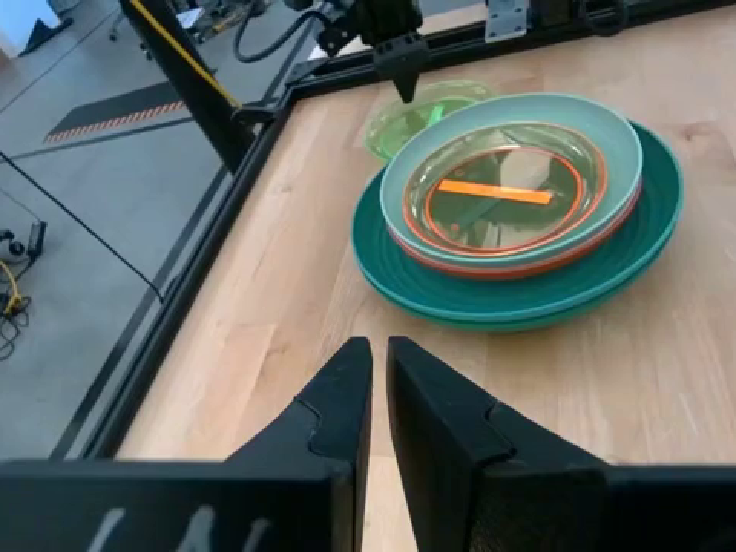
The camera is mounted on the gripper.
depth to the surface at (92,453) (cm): 39.6
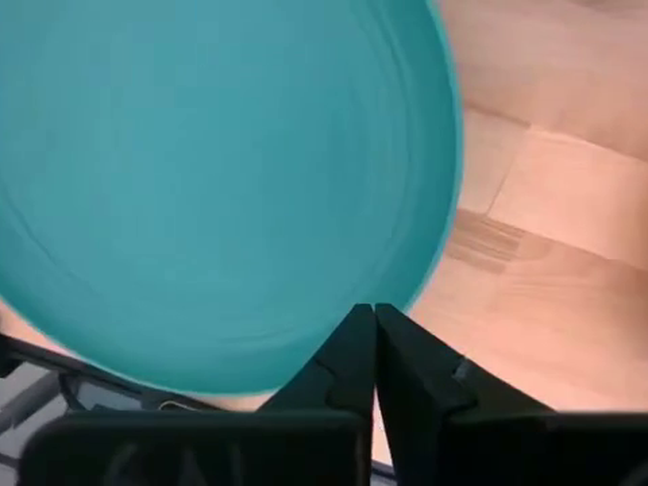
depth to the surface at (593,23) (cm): 17.8
